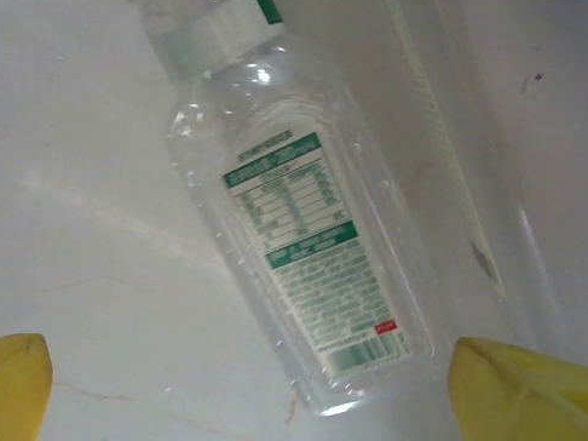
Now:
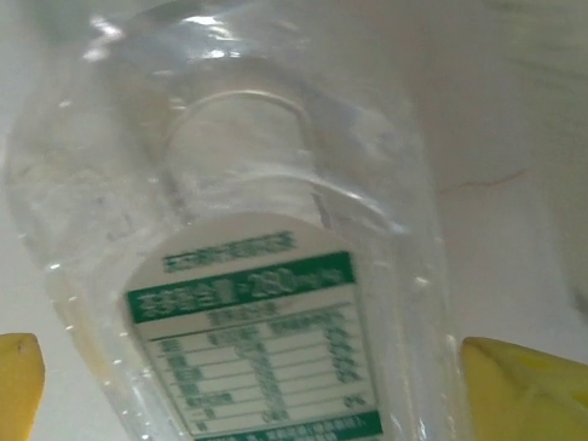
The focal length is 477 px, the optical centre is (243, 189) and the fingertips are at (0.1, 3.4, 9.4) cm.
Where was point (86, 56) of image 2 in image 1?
[198, 84]
